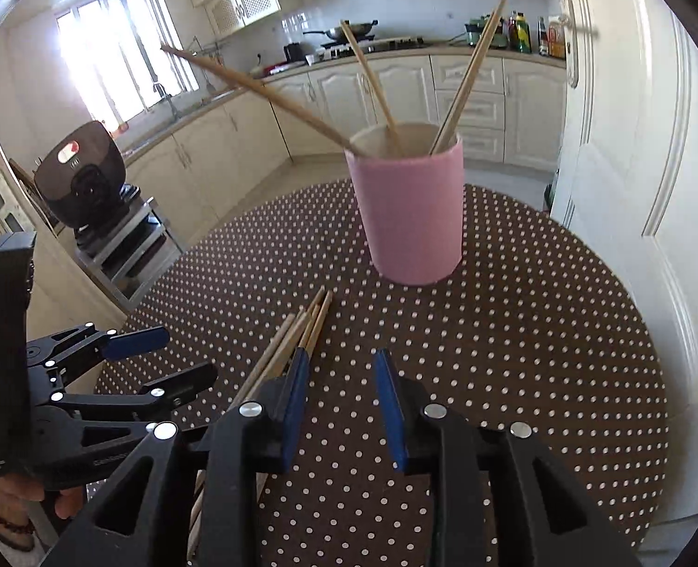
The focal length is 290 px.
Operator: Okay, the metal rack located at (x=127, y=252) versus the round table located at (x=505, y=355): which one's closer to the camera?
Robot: round table
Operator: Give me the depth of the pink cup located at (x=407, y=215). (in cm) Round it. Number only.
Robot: 17
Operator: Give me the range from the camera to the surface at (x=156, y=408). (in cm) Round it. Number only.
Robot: 10
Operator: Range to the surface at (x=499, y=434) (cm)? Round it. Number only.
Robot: 7
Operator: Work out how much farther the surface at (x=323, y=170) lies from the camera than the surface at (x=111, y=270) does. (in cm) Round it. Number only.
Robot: 122
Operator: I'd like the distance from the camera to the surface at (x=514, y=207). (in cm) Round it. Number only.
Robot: 26
